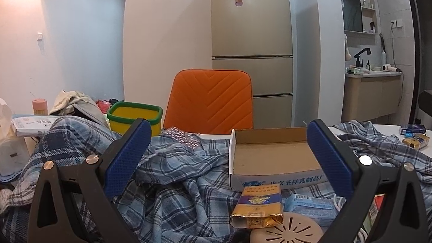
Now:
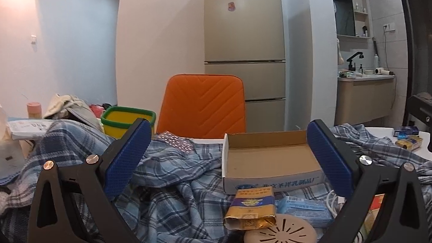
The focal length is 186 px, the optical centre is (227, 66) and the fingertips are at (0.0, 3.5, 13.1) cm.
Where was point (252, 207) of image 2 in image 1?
[259, 205]
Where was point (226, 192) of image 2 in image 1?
[233, 189]
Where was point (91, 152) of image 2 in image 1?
[96, 149]
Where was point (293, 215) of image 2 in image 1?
[300, 213]
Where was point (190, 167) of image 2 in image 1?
[197, 163]
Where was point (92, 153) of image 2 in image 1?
[95, 150]
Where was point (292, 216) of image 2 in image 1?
[299, 215]
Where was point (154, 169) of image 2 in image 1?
[160, 165]
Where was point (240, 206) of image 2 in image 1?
[246, 204]
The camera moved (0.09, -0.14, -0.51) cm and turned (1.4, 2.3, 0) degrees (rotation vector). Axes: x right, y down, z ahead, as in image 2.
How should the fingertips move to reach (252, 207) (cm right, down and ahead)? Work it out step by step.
Same point in image 1: (259, 205)
Lens distortion: too large to triangulate
Depth ≈ 16.9 cm
Right of the camera ≈ 2.9 cm
Down from the camera ≈ 16.6 cm
From the fingertips = (right, down, depth) − fingertips = (2.9, 16.6, 16.9) − (0.0, 3.5, 13.1) = (2.9, 13.1, 3.8) cm
Between the fingers? no
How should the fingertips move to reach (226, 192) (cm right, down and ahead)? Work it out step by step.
Same point in image 1: (233, 189)
Lens distortion: too large to triangulate
Depth ≈ 25.5 cm
Right of the camera ≈ -0.1 cm
Down from the camera ≈ 20.9 cm
From the fingertips = (right, down, depth) − fingertips = (-0.1, 20.9, 25.5) − (0.0, 3.5, 13.1) = (-0.1, 17.4, 12.4) cm
Between the fingers? no
